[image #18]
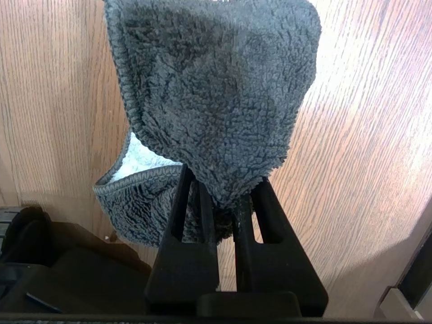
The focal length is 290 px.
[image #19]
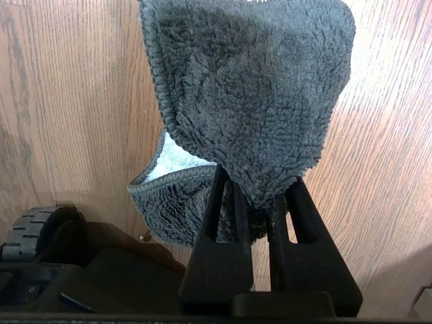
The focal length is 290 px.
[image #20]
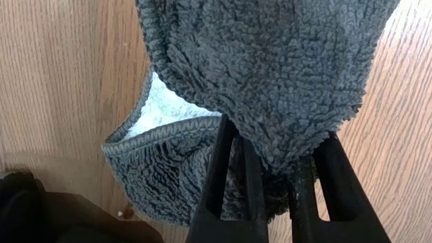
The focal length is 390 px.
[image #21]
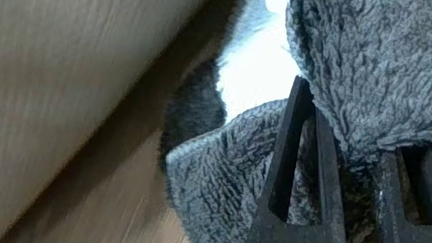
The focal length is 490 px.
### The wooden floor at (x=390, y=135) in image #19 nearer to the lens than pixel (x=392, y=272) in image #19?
yep

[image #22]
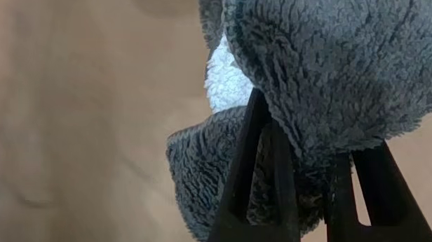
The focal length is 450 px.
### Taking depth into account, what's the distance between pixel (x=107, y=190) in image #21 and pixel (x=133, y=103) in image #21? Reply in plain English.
From pixel (x=107, y=190) in image #21 to pixel (x=133, y=103) in image #21 it is 2 inches.

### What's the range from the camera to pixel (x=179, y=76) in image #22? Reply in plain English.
Pixel (x=179, y=76) in image #22 is at a depth of 12 inches.

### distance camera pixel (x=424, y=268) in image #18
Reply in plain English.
Pixel (x=424, y=268) in image #18 lies at roughly 20 inches from the camera.

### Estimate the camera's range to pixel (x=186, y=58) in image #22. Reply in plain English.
Seen from the camera, pixel (x=186, y=58) in image #22 lies at a depth of 12 inches.

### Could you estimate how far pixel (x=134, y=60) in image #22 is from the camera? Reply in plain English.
The depth of pixel (x=134, y=60) in image #22 is 12 inches.

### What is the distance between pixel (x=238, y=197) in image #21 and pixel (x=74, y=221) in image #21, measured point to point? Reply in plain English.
The real-world distance between pixel (x=238, y=197) in image #21 and pixel (x=74, y=221) in image #21 is approximately 9 inches.

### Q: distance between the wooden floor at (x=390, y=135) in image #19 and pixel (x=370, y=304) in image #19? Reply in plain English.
The wooden floor at (x=390, y=135) in image #19 and pixel (x=370, y=304) in image #19 are 14 inches apart.

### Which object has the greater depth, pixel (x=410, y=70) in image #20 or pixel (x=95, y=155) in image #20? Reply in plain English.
Checking pixel (x=410, y=70) in image #20 against pixel (x=95, y=155) in image #20, the farther from the camera turns out to be pixel (x=95, y=155) in image #20.

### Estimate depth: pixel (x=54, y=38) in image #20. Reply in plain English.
Relative to the camera, pixel (x=54, y=38) in image #20 sits at a depth of 17 inches.

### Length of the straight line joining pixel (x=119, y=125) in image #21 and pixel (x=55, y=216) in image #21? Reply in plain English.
A straight line from pixel (x=119, y=125) in image #21 to pixel (x=55, y=216) in image #21 would be 4 inches long.

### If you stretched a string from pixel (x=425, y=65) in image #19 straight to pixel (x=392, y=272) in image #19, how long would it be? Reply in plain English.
The real-world distance between pixel (x=425, y=65) in image #19 and pixel (x=392, y=272) in image #19 is approximately 14 inches.

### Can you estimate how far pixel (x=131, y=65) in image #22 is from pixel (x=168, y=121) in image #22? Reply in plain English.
distance from pixel (x=168, y=121) in image #22 to pixel (x=131, y=65) in image #22 is roughly 2 inches

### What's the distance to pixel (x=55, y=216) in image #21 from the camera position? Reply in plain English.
Pixel (x=55, y=216) in image #21 lies at roughly 14 inches from the camera.

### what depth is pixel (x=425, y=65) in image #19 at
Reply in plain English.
Looking through the camera, pixel (x=425, y=65) in image #19 is about 15 inches away.

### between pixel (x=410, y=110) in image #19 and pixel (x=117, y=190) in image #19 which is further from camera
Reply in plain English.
Seen from the camera, of pixel (x=410, y=110) in image #19 and pixel (x=117, y=190) in image #19 the further one is pixel (x=117, y=190) in image #19.

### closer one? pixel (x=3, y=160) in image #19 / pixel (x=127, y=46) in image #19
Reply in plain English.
Of pixel (x=3, y=160) in image #19 and pixel (x=127, y=46) in image #19, the one in front from the camera's view is pixel (x=127, y=46) in image #19.

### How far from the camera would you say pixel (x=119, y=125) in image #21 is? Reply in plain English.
In camera coordinates, pixel (x=119, y=125) in image #21 has a depth of 12 inches.

